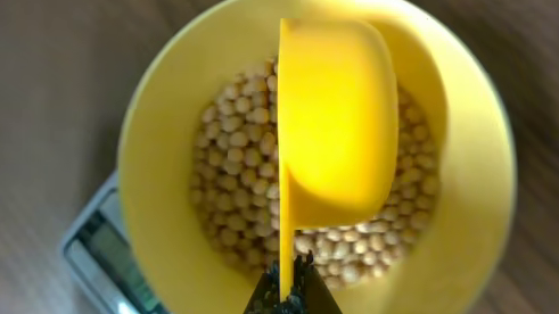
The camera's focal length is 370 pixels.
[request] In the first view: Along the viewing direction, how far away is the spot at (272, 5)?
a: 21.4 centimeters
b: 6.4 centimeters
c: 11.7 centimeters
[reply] c
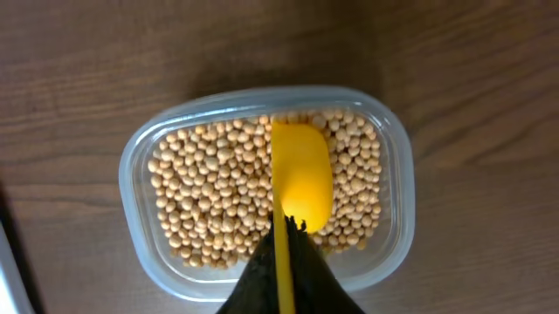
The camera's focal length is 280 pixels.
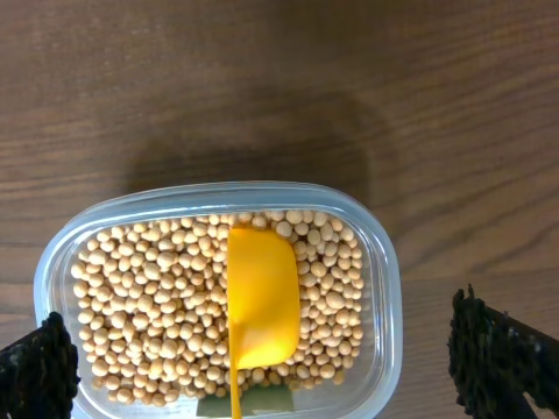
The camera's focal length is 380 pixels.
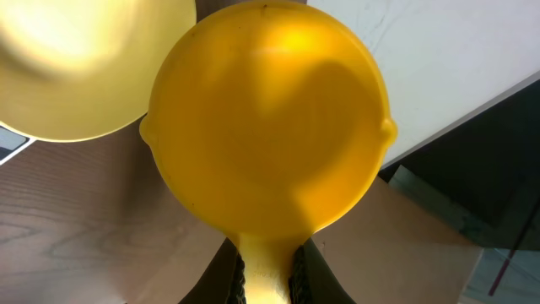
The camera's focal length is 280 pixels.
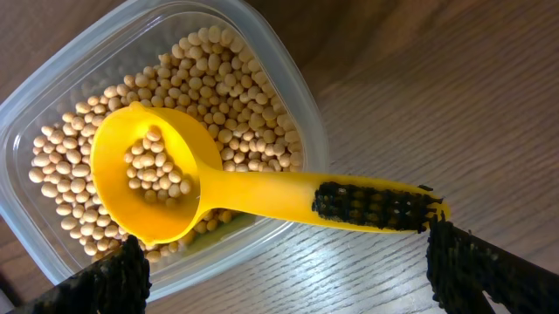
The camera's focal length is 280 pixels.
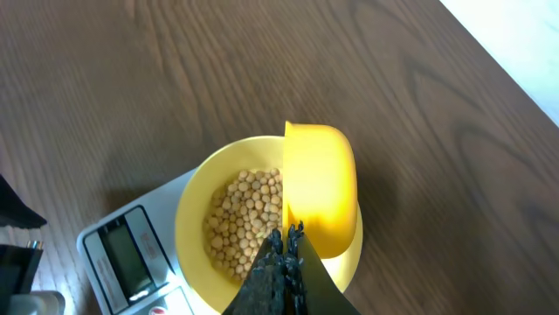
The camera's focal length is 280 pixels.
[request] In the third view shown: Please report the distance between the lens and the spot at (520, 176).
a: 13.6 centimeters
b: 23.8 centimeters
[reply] b
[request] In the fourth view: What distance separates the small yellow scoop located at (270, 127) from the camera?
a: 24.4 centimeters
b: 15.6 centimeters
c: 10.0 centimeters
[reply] c
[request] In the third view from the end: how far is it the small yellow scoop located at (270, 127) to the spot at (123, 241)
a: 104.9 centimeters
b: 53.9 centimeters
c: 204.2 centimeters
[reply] b
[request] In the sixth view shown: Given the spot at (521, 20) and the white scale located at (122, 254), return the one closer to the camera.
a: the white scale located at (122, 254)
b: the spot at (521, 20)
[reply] a
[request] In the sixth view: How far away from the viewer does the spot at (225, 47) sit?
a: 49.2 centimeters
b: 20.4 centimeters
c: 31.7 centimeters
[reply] c
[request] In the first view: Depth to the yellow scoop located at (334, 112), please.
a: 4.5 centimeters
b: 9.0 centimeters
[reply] b
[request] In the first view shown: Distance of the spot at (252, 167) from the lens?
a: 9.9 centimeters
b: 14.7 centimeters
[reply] b
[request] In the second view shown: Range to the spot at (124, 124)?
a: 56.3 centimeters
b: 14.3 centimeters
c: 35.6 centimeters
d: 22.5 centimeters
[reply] d
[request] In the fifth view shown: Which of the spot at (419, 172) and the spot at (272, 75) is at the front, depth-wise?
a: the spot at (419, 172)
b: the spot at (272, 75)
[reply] b
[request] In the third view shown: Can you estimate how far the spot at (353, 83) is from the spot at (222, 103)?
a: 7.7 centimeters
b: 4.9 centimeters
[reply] a
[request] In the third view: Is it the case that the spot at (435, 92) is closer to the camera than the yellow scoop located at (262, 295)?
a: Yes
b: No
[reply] b
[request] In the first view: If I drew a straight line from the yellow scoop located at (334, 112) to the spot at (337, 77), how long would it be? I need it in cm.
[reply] 0.9 centimeters.
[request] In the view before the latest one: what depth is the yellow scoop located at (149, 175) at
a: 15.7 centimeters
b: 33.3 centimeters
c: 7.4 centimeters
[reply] a
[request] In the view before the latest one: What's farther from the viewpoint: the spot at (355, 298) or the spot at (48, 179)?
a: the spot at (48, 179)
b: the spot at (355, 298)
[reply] b
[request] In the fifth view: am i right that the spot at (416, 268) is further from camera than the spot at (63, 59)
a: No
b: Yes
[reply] b
